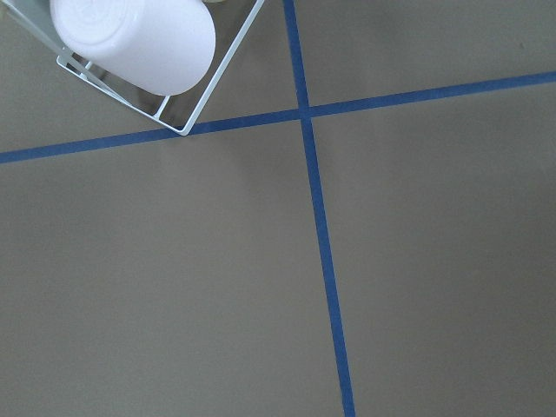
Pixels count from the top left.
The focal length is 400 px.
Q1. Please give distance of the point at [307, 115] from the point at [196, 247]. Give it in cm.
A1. ~15.8 centimeters

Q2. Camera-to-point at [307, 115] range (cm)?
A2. ~37.1 centimeters

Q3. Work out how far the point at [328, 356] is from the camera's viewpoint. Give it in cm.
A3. ~36.4 centimeters

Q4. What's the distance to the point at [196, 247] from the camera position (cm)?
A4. ~36.9 centimeters

